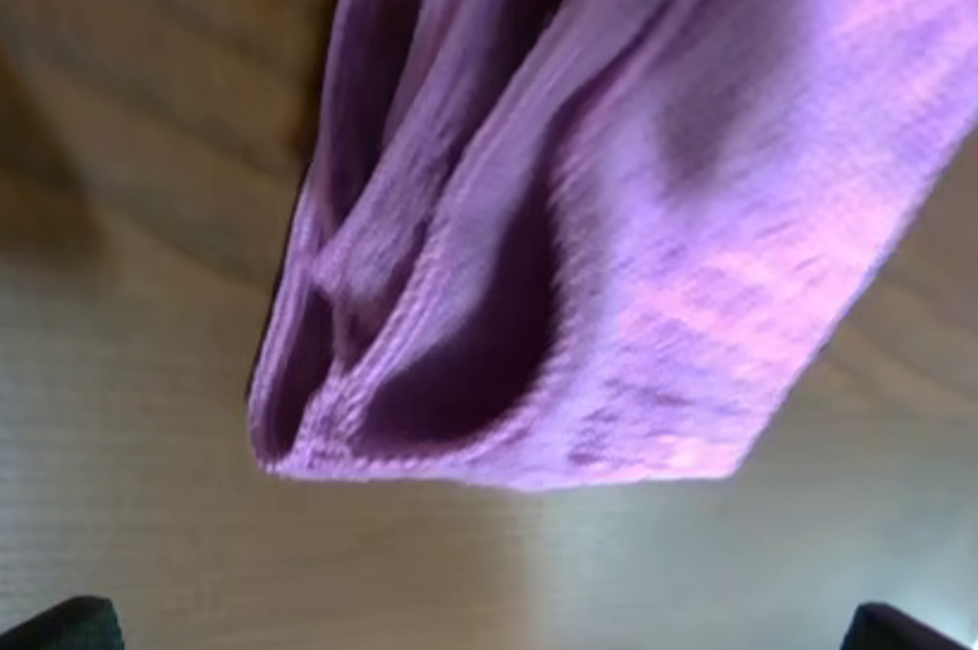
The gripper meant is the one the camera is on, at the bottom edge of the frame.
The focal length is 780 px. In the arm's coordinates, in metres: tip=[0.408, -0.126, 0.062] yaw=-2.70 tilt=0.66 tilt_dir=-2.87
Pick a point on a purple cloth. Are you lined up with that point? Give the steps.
Purple cloth: pixel (649, 115)
Going straight down, the gripper lands at: (241, 389)
Error right in the image ≈ 0.050 m
Error up in the image ≈ 0.050 m
Image right, in the arm's axes = (cos(yaw), sin(yaw)) = (cos(-2.70), sin(-2.70)) = (-0.904, -0.427)
Image up, in the arm's axes = (-sin(yaw), cos(yaw)) = (0.427, -0.904)
Move = error right * image right + error up * image up = 0.050 * (-0.904, -0.427) + 0.050 * (0.427, -0.904) = (-0.024, -0.067) m
New position = tip + move = (0.408, -0.126) + (-0.024, -0.067) = (0.384, -0.193) m
Distance to move = sqrt((-0.024)^2 + (-0.067)^2) = 0.071 m
Lined up (within 0.02 m)? 0.071 >= 0.02, so no
